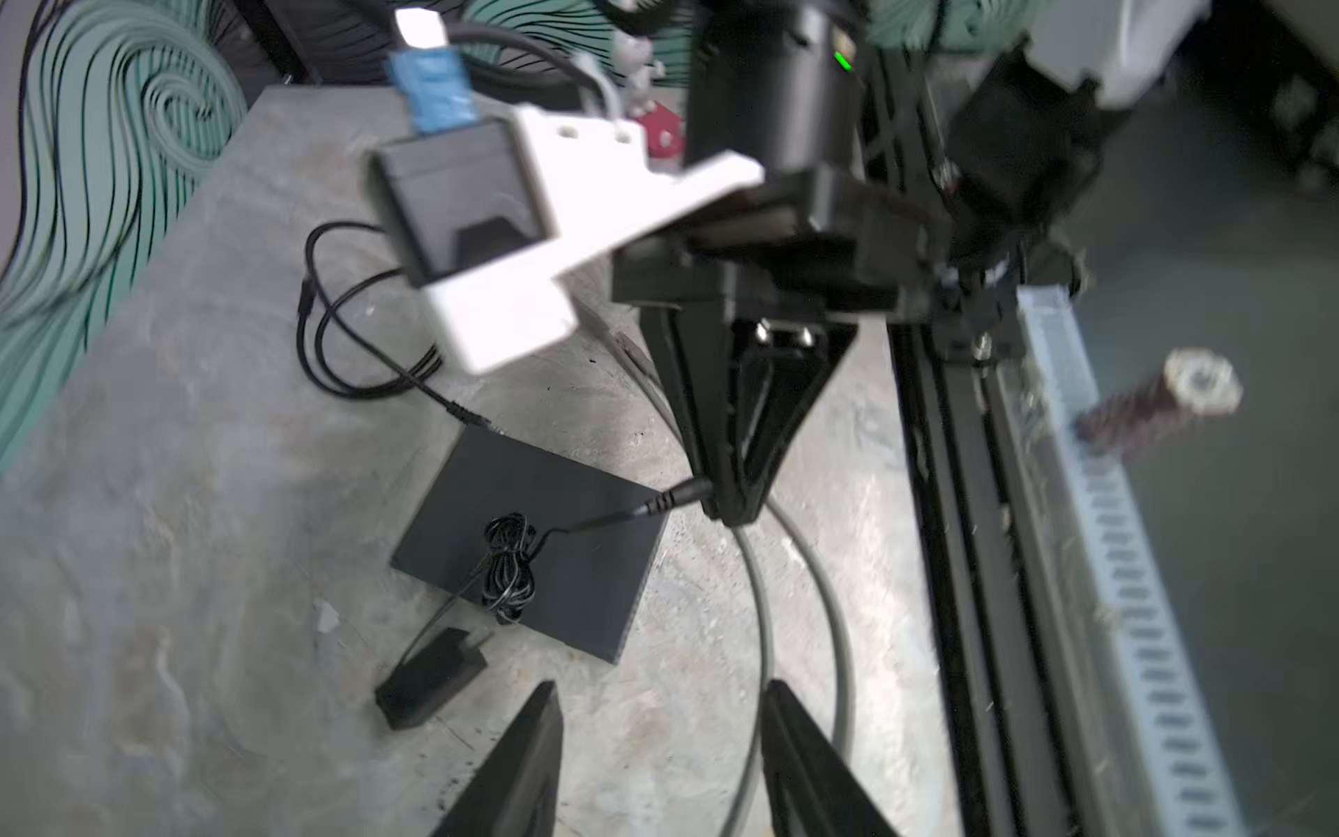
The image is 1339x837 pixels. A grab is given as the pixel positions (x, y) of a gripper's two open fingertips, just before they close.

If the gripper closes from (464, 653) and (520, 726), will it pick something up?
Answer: No

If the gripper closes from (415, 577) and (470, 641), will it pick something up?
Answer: No

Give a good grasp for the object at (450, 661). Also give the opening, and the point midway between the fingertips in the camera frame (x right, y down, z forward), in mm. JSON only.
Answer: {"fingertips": [[421, 641], [460, 719]], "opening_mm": 52, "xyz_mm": [-136, 144, 292]}

